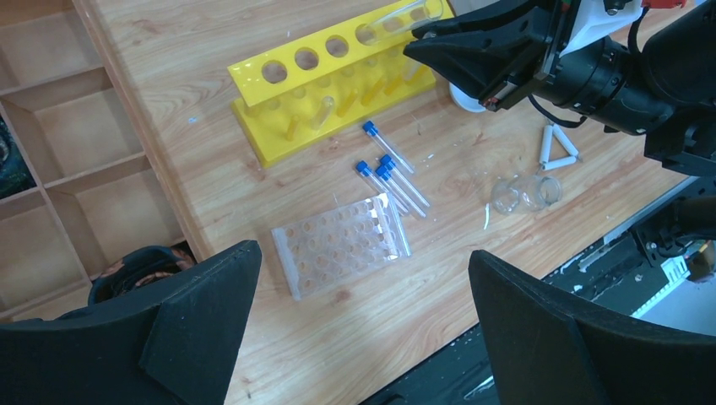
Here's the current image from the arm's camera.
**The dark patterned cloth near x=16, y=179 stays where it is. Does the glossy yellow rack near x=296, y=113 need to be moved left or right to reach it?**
left

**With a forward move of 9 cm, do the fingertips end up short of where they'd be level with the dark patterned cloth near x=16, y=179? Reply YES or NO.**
YES

